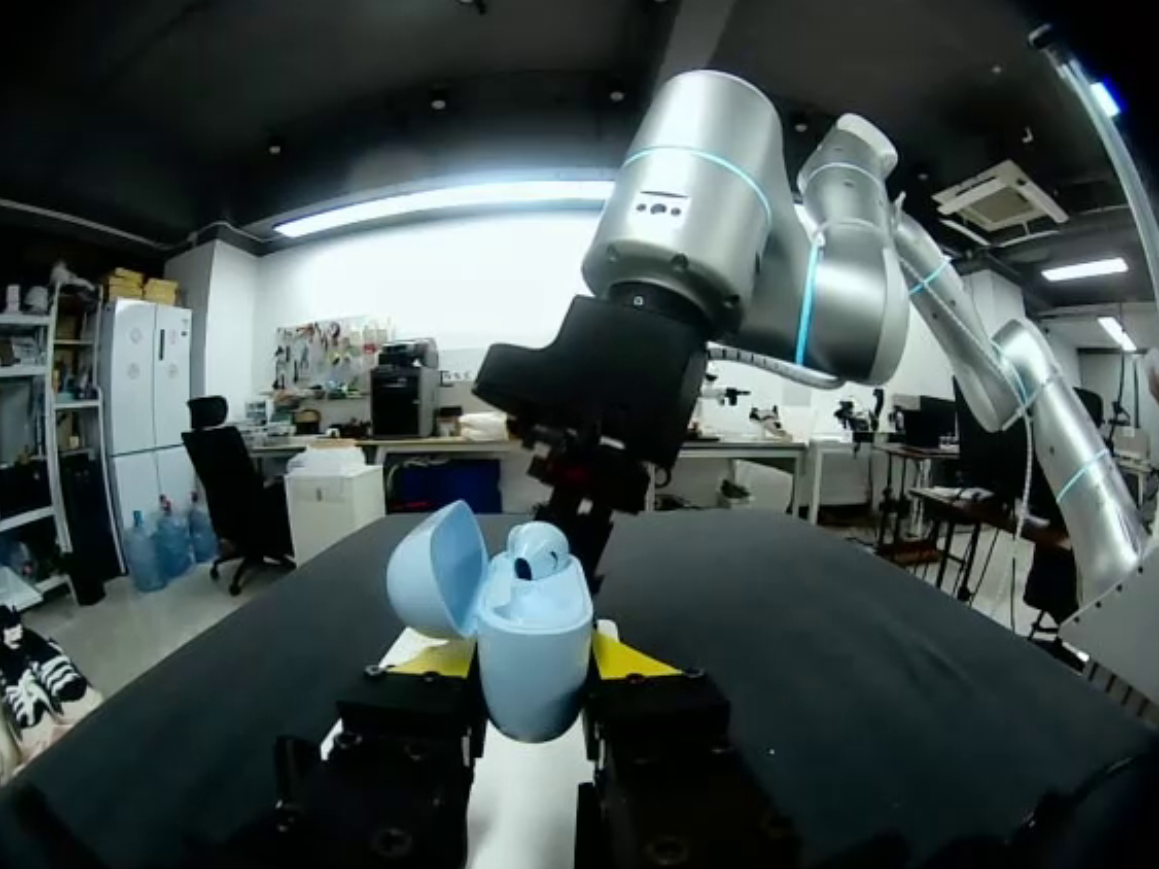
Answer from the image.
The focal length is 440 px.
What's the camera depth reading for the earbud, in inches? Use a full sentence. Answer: From the viewpoint of this photo, the earbud is 4.2 inches away.
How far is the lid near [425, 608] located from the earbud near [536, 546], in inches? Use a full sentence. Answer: The real-world distance between the lid near [425, 608] and the earbud near [536, 546] is approximately 1.2 inches.
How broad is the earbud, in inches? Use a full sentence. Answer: Side to side, the width of the earbud is about 0.6 inches.
